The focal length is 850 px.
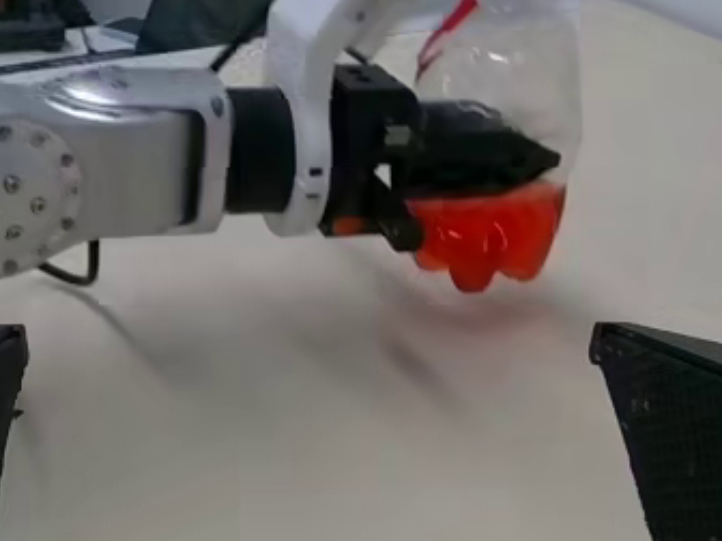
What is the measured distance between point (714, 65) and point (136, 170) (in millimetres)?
625

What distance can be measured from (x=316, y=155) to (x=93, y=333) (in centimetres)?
14.2

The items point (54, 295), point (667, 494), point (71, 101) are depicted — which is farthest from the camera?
point (54, 295)

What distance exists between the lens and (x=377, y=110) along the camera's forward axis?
0.33 meters

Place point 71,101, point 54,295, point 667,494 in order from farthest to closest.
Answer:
1. point 54,295
2. point 71,101
3. point 667,494

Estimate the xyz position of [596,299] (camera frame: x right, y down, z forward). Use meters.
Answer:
(0.114, 0.014, 0.441)

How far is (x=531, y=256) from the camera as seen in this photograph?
398mm

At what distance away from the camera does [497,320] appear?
16.52 inches

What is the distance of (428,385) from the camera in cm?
37.7

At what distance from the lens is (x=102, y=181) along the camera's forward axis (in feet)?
0.94

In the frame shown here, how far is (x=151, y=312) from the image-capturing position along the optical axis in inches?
15.62

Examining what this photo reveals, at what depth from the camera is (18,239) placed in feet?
0.89

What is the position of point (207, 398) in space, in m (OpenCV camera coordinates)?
(-0.065, 0.054, 0.354)

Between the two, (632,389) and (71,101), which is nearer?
(632,389)

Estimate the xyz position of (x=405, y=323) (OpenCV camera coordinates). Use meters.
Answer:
(0.019, 0.025, 0.410)

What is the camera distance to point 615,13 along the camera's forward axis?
2.840 ft

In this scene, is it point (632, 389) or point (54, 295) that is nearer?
point (632, 389)

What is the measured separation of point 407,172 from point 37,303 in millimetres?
188

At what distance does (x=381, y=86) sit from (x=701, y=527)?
0.26 metres

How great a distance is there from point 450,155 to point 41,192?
6.45 inches

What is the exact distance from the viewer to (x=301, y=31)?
30.8cm

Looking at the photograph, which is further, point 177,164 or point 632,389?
point 177,164

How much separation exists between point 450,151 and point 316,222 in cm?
6.2
